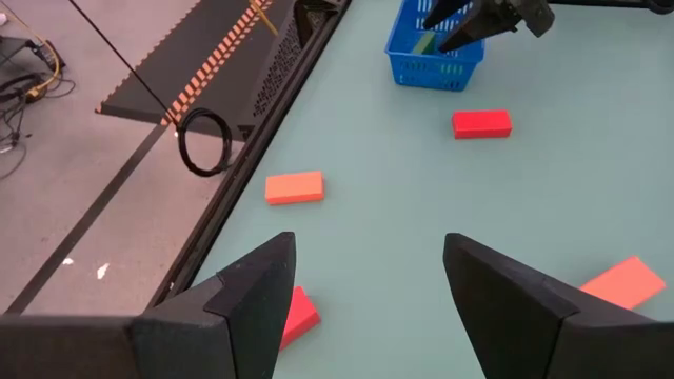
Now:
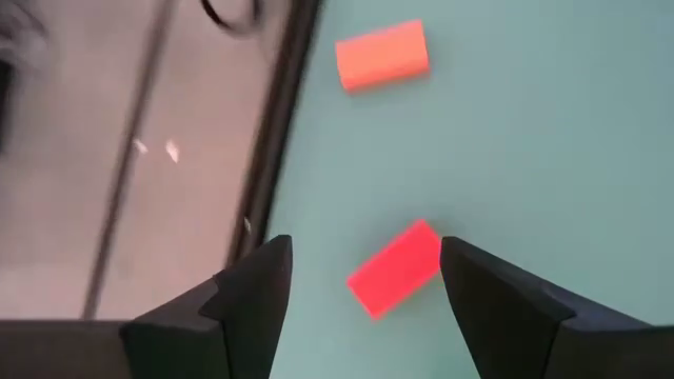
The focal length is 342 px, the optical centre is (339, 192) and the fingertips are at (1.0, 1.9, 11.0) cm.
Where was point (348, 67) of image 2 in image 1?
[272, 191]
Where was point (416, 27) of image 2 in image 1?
[317, 175]
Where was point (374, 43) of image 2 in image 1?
[291, 180]
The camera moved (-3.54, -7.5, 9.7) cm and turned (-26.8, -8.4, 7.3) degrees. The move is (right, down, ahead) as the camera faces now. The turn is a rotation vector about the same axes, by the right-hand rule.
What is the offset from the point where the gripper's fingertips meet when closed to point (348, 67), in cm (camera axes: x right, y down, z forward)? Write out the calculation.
Match in image 1: (272, 191)
Lens distortion: small
Without the rotation = (272, 191) rotated by (26.8, 8.4, -7.3) degrees = (309, 27)
Disparity in y = 27 - 67 = -40 px
Pixels from centre = 27 - 192 = -165 px
Depth = (focal length × move down - pixels from centre × move ahead) / disparity = (342 × (-7.5) - (-165) × 9.7) / (-40) = (-2565 - (-1600.5)) / (-40) = -964.5 / (-40) = 24.1 cm
Right of the camera = (x - centre x) × depth / focal length = (348 - 339) × 24.1 / 342 = 0.6 cm
Down from the camera = (y - centre y) × depth / focal length = (67 - 192) × 24.1 / 342 = -8.8 cm
Offset = (right, down, depth) - fingertips = (0.6, -8.8, 24.1) - (1.0, 1.9, 11.0) = (-0.4, -10.7, 13.1) cm
Between the fingers? no
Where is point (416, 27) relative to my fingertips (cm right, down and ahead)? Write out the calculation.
Match in image 1: (317, 175)
Lens distortion: small
Without the rotation = (317, 175) rotated by (26.8, 8.4, -7.3) degrees = (355, -2)
Disparity in x = 355 - 416 = -61 px
Pixels from centre = 355 - 339 = 16 px
Depth = (focal length × move right - pixels from centre × move ahead) / disparity = (342 × (-3.54) - 16 × 9.7) / (-61) = (-1210.68 - 155.2) / (-61) = -1365.88 / (-61) = 22.4 cm
Right of the camera = (x - centre x) × depth / focal length = (416 - 339) × 22.4 / 342 = 5.0 cm
Down from the camera = (y - centre y) × depth / focal length = (27 - 192) × 22.4 / 342 = -10.8 cm
Offset = (right, down, depth) - fingertips = (5.0, -10.8, 22.4) - (1.0, 1.9, 11.0) = (4.0, -12.7, 11.4) cm
Between the fingers? no
